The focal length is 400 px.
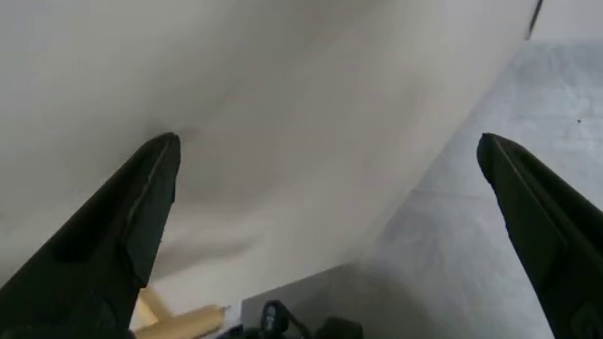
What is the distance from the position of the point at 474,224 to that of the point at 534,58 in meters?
0.301

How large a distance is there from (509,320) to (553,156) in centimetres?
27.2

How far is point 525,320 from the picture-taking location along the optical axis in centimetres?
63.5

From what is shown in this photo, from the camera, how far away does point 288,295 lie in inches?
31.65

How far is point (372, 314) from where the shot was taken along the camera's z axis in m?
0.729

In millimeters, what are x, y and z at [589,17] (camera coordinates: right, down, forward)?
(326, -173, 446)

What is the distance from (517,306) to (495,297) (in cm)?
3.3

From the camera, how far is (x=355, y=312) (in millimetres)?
742

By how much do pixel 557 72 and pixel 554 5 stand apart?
264mm

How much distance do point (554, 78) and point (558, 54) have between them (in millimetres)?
42

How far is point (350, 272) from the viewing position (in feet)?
2.481

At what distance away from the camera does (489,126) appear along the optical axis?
69.2cm

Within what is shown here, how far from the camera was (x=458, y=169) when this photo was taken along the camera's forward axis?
0.699 metres

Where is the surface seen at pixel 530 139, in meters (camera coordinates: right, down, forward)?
(0.380, -0.051, 0.662)

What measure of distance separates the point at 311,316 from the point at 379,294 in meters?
0.141

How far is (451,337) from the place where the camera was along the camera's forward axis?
26.58 inches

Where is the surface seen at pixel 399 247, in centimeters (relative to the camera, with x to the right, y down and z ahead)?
(17.4, 13.9, 72.2)

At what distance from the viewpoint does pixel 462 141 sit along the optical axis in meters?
0.705
